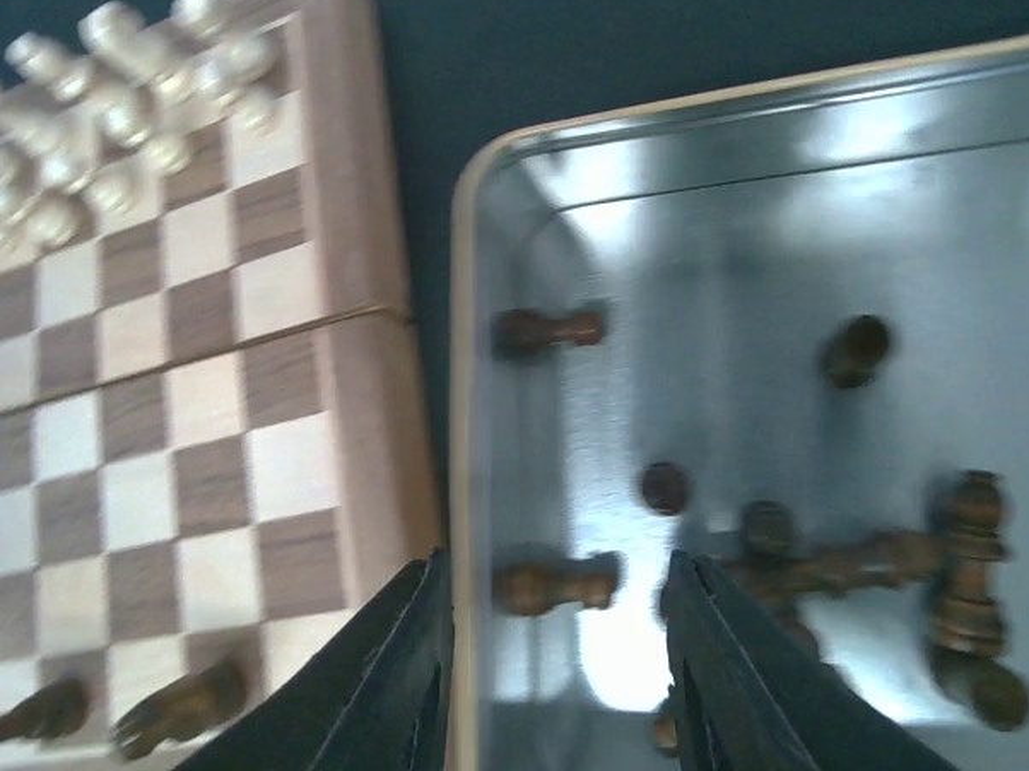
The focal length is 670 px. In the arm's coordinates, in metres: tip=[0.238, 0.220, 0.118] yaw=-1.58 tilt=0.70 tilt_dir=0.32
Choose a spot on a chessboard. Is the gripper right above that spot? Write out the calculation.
Chessboard: at (217, 479)
Where the gripper would land: (653, 549)
Offset right in the image: about -0.138 m
Offset up in the image: about 0.020 m
Image right, in the arm's axes = (cos(yaw), sin(yaw)) = (cos(-1.58), sin(-1.58)) = (-0.009, -1.000)
Image up, in the arm's axes = (-sin(yaw), cos(yaw)) = (1.000, -0.009)
Move = offset right * image right + offset up * image up = -0.138 * (-0.009, -1.000) + 0.020 * (1.000, -0.009) = (0.021, 0.138) m
Target = tip + move = (0.238, 0.220) + (0.021, 0.138) = (0.259, 0.358) m
Distance to move = sqrt(0.021^2 + 0.138^2) = 0.140 m
Lined up (within 0.02 m)? 0.140 >= 0.02, so no
